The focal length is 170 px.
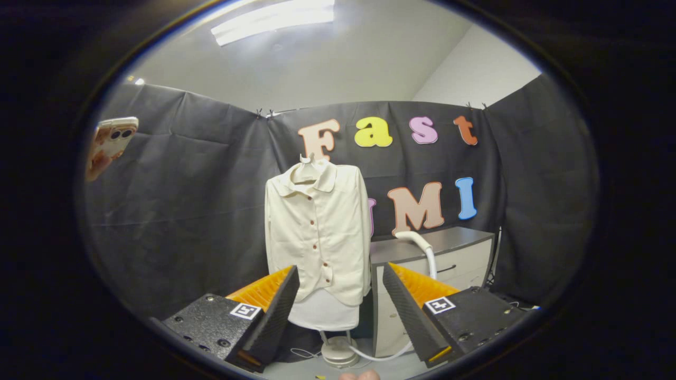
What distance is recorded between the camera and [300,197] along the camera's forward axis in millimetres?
672

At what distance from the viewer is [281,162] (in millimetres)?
1047

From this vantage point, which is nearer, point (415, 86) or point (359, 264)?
point (359, 264)

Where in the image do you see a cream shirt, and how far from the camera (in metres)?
[317, 233], 0.646 metres

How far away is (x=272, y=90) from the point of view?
5.387ft

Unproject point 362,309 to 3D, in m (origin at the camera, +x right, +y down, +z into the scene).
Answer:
(0.089, 0.575, 0.616)

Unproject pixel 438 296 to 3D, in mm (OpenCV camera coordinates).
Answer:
(65, 78, 85)

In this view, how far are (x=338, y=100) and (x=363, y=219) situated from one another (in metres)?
2.173

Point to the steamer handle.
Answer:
(420,244)

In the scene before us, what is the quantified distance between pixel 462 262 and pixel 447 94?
1983 millimetres

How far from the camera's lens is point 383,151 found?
103.3 cm

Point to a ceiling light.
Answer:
(274, 18)

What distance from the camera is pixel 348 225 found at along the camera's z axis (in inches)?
25.13

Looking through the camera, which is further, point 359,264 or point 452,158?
point 452,158

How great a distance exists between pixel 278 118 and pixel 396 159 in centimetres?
90.0

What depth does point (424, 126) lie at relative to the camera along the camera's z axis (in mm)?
1042

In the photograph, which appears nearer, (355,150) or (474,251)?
(474,251)

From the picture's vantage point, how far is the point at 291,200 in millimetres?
679

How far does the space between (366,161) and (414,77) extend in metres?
1.967

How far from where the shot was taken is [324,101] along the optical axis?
204.6cm
